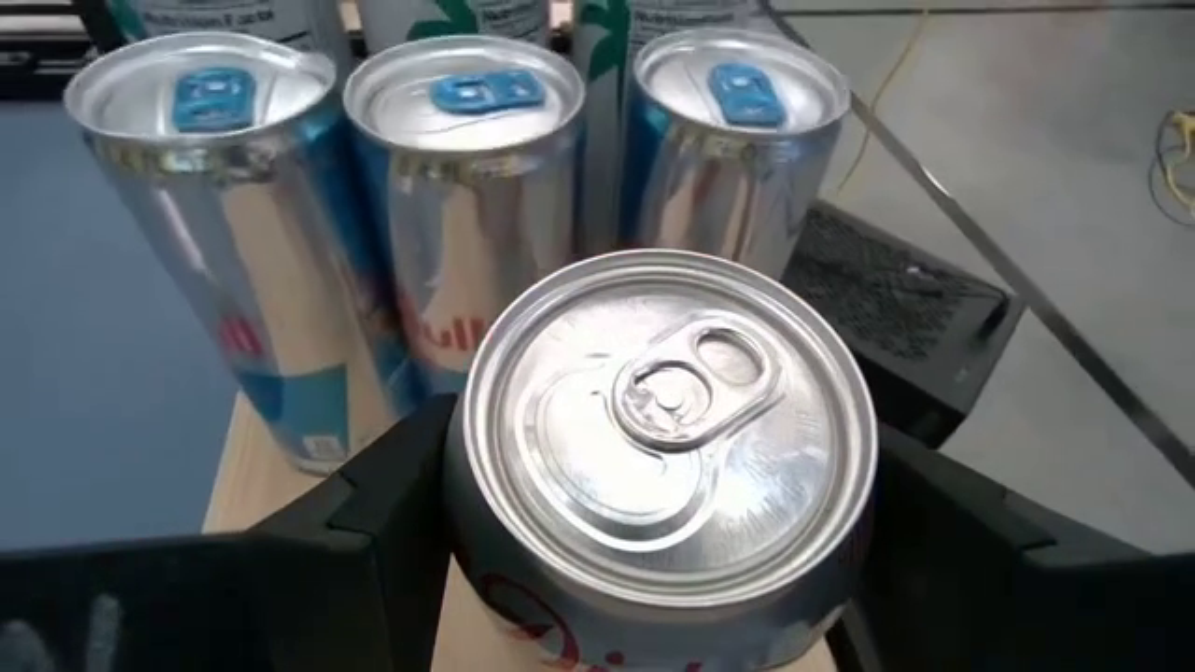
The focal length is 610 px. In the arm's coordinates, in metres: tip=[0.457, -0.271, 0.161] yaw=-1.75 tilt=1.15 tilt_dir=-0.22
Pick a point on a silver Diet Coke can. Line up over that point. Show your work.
Silver Diet Coke can: at (663, 420)
Going straight down, the gripper lands at: (658, 440)
Gap right in the image ≈ -0.005 m
Gap up in the image ≈ -0.014 m, after correcting for the viewing angle (in raw pixels, the point is above the landing spot)
Image right, in the arm's axes = (cos(yaw), sin(yaw)) = (cos(-1.75), sin(-1.75)) = (-0.178, -0.984)
Image up, in the arm's axes = (-sin(yaw), cos(yaw)) = (0.984, -0.178)
Move = gap right × image right + gap up × image up = -0.005 × (-0.178, -0.984) + (-0.014) × (0.984, -0.178) = (-0.013, 0.007) m
Target = tip + move = (0.457, -0.271) + (-0.013, 0.007) = (0.444, -0.264) m
Distance to move = √((-0.013)² + 0.007²) = 0.015 m
Already lined up (within 0.02 m)? 0.015 < 0.02, so yes
